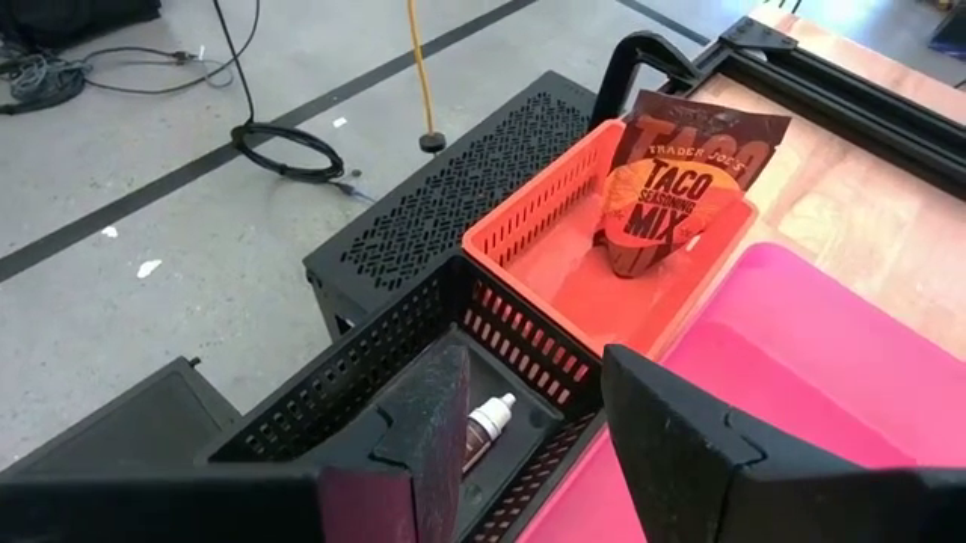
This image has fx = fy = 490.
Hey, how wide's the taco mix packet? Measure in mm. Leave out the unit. 68
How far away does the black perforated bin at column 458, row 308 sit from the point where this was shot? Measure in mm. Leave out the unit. 276
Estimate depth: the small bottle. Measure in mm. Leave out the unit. 247
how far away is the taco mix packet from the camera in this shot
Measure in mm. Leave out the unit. 248
